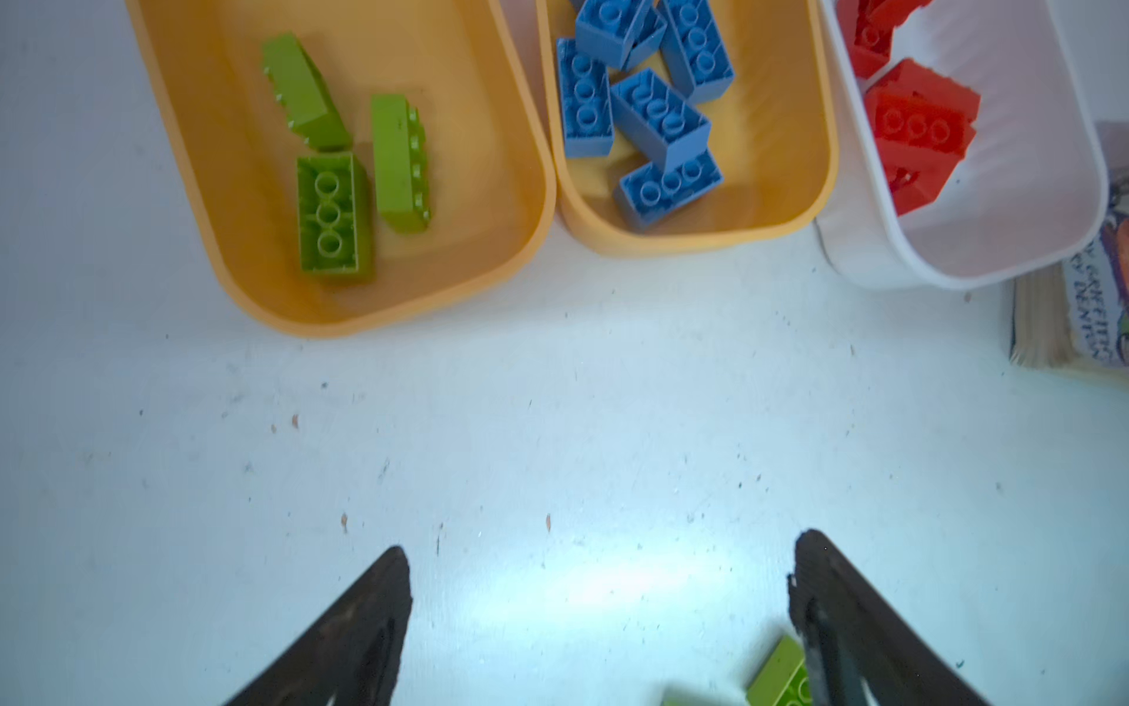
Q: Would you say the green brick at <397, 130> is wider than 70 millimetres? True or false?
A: false
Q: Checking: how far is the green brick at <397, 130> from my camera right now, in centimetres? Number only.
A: 22.3
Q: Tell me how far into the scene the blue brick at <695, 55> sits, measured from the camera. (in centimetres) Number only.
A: 26.7
